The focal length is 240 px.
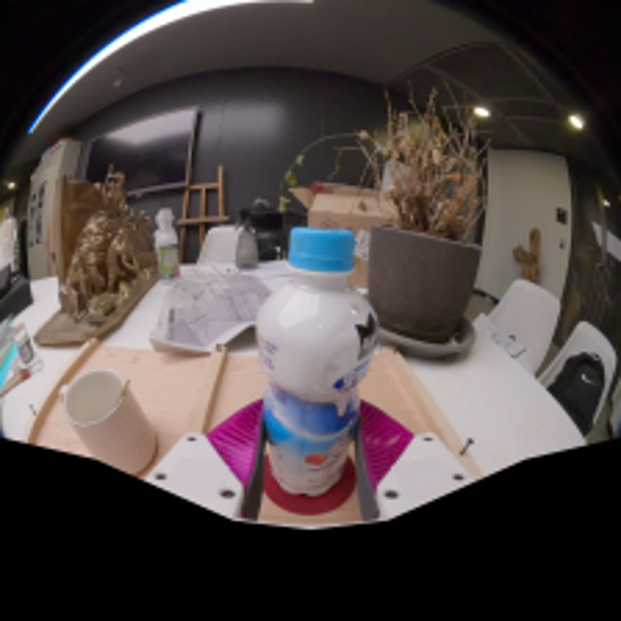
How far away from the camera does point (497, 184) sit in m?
2.52

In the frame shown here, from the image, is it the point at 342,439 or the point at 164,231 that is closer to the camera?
the point at 342,439

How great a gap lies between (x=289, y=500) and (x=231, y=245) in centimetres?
165.3

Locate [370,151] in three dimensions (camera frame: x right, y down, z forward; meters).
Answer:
(0.619, -1.685, 2.126)

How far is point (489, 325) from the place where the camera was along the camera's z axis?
3.399 ft

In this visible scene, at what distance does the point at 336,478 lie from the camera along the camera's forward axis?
0.16 meters

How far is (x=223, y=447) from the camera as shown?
89 mm

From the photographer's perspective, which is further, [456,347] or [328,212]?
[328,212]

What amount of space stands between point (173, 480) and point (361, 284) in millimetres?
707

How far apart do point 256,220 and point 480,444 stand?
2213 mm

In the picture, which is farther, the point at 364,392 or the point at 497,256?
the point at 497,256

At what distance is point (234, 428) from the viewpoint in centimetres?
10.7

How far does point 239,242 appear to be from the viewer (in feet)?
2.57

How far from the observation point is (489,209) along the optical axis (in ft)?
9.32

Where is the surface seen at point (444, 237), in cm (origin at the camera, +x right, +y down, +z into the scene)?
(23.3, -12.7, 36.6)

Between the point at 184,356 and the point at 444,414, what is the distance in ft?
1.28

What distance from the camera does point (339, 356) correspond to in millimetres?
95

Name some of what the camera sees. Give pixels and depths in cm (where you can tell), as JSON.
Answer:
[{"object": "cardboard box", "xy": [350, 209], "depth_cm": 64.6}, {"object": "small wooden easel", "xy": [206, 198], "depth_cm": 200.1}, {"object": "white chair", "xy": [594, 342]}, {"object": "small white spray bottle", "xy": [167, 245], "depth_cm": 59.4}, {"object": "white table", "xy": [514, 367], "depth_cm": 34.7}, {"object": "dark wall panel", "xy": [253, 137], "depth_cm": 184.4}]
